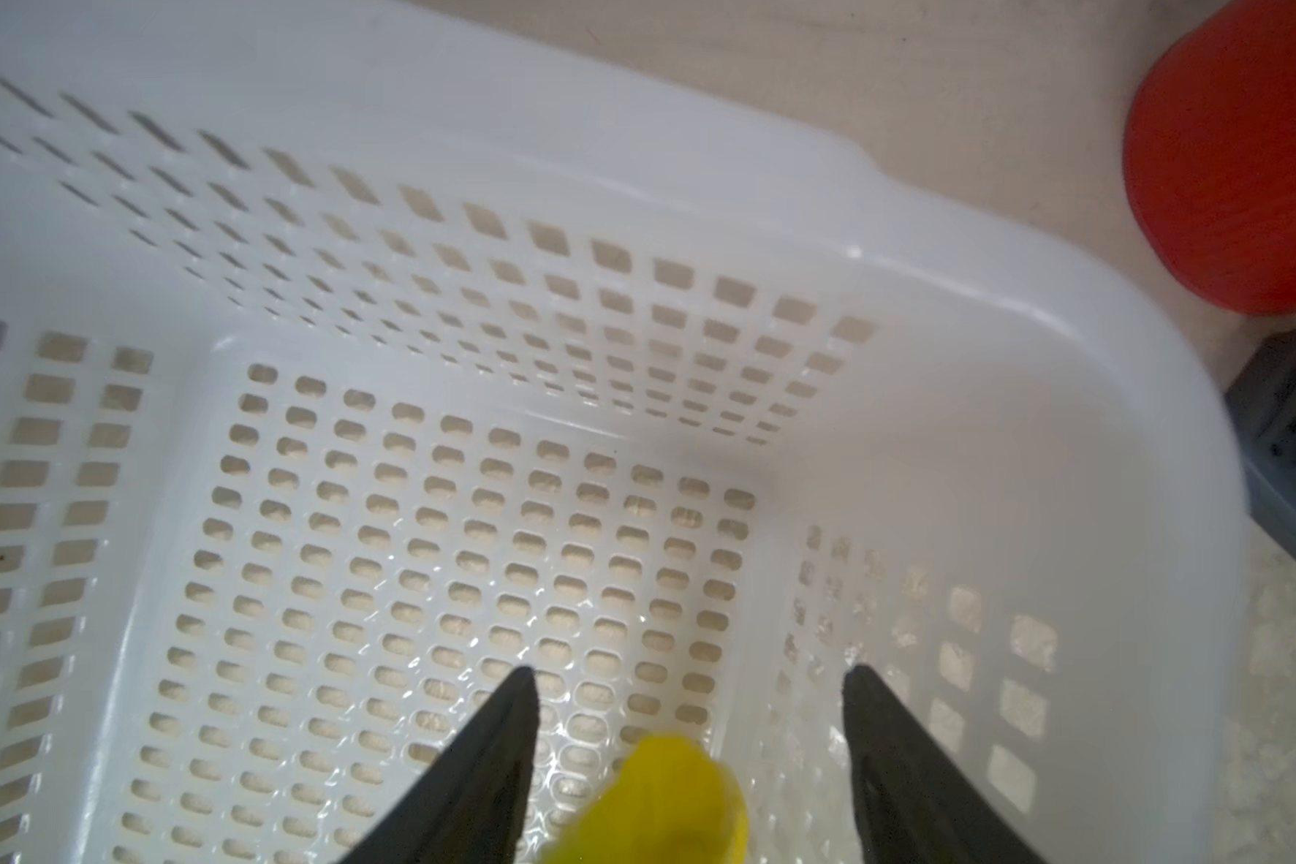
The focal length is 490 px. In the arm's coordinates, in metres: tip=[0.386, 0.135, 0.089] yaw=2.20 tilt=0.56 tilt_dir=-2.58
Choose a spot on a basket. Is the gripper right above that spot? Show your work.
Basket: at (493, 357)
Where the gripper would land: (686, 602)
Error right in the picture ≈ -0.060 m
Error up in the picture ≈ 0.074 m
Picture right, in the arm's axes = (cos(yaw), sin(yaw)) = (cos(2.20), sin(2.20)) = (-0.589, 0.808)
Picture up, in the arm's axes = (-sin(yaw), cos(yaw)) = (-0.808, -0.589)
Move = error right × picture right + error up × picture up = -0.060 × (-0.589, 0.808) + 0.074 × (-0.808, -0.589) = (-0.024, -0.092) m
Goal = tip + move = (0.386, 0.135) + (-0.024, -0.092) = (0.362, 0.043) m
Distance to move = √((-0.024)² + (-0.092)²) = 0.095 m
Lined up (within 0.02 m)? 0.095 ≥ 0.02, so no
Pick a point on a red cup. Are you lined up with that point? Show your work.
Red cup: at (1263, 131)
Where the gripper would land: (686, 602)
Error right in the picture ≈ 0.164 m
Error up in the picture ≈ 0.134 m
Picture right, in the arm's axes = (cos(yaw), sin(yaw)) = (cos(2.20), sin(2.20)) = (-0.589, 0.808)
Picture up, in the arm's axes = (-sin(yaw), cos(yaw)) = (-0.808, -0.589)
Move = error right × picture right + error up × picture up = 0.164 × (-0.589, 0.808) + 0.134 × (-0.808, -0.589) = (-0.205, 0.054) m
Goal = tip + move = (0.386, 0.135) + (-0.205, 0.054) = (0.181, 0.189) m
Distance to move = √((-0.205)² + 0.054²) = 0.212 m
Lined up (within 0.02 m)? 0.212 ≥ 0.02, so no
